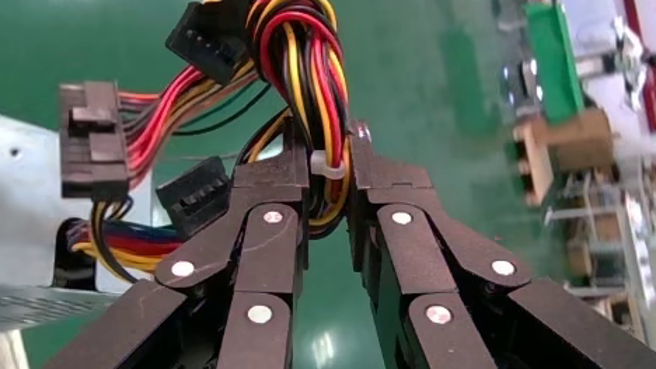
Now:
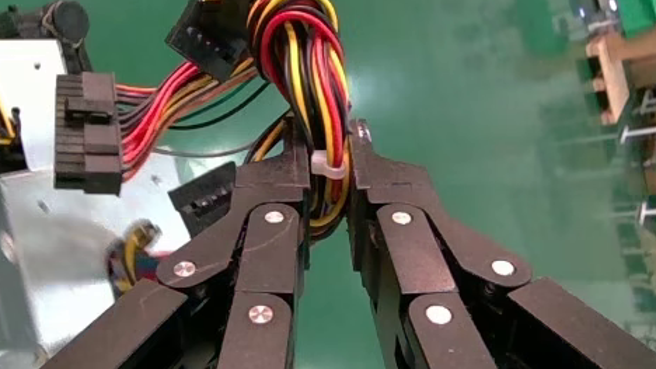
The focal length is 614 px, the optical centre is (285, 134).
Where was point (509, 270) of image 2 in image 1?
on the gripper
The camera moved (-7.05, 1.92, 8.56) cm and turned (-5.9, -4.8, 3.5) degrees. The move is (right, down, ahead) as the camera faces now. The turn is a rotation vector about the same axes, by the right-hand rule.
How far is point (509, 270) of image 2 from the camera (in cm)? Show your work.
Same point in image 1: it moves with the camera, so can't triangulate
Estimated depth ≈ 10.0 cm
